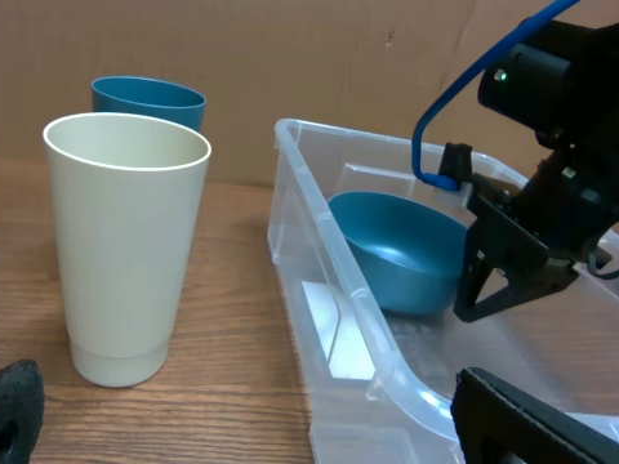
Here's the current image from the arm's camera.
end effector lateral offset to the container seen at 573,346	27.9 cm to the right
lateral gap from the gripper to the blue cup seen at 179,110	5.2 cm to the left
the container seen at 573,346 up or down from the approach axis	down
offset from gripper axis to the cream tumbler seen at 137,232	5.9 cm to the left and 2.3 cm down
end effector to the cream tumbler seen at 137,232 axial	12.4 cm
